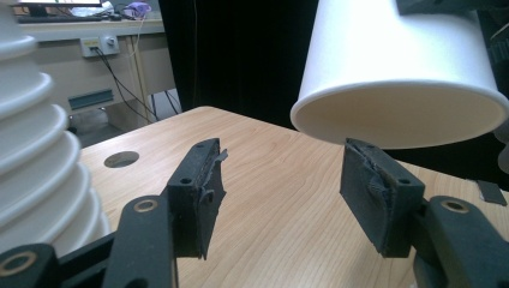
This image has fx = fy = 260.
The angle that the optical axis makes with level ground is 28 degrees.
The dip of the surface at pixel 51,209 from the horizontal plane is 86 degrees.
